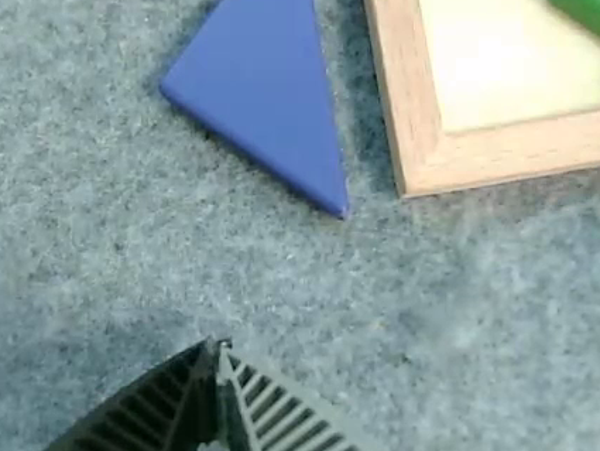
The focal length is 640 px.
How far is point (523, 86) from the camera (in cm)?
13.0
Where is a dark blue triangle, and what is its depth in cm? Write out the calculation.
Position in the image: (274, 79)
Edge pixels: (166, 96), (325, 67)
Apparent size = sqrt((325 - 166)^2 + (96 - 67)^2) = 162 px
Actual size: about 3.3 cm
Depth = focal length * actual size / apparent size = 640 * 3.3 / 162 = 13.0 cm
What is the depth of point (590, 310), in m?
0.127
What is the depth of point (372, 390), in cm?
12.9
